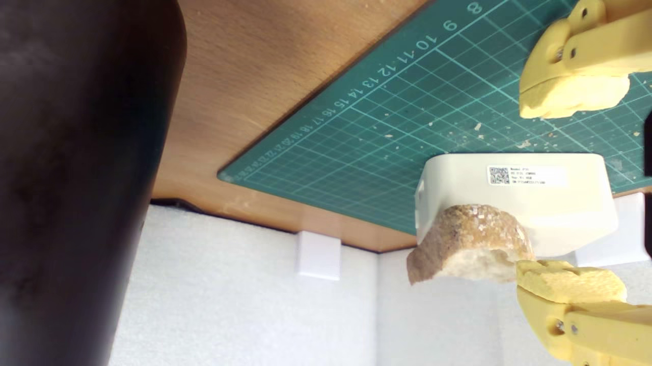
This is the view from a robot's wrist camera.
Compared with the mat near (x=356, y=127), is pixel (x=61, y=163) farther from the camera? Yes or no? no
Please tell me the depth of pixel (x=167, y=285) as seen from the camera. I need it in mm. 467 mm from the camera.
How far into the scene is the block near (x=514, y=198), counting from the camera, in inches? The camera is 12.0 in from the block near (x=514, y=198).
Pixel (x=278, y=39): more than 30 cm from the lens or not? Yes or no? no
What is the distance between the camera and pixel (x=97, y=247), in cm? Roughly 10.3 cm from the viewpoint.
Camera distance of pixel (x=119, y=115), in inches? Approximately 4.6 in.
